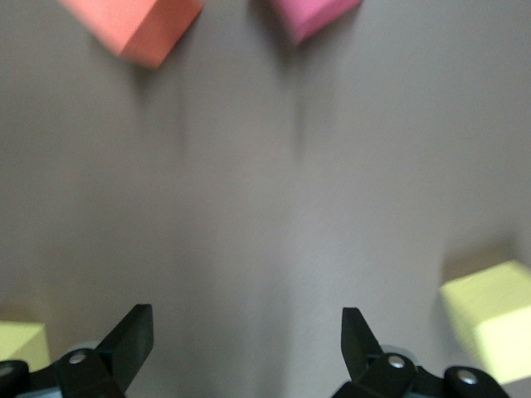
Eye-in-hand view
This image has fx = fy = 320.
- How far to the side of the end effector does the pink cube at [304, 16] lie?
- right: 3.3cm
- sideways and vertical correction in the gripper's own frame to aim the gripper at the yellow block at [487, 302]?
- right: 18.9cm and down: 2.7cm
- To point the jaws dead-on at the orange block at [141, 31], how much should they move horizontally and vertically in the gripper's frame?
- left: 7.3cm and up: 17.0cm
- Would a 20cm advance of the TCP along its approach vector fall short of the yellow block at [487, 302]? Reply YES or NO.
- NO
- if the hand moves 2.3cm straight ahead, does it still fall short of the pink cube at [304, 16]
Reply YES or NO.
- YES
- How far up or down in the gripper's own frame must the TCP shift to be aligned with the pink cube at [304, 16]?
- up: 17.1cm
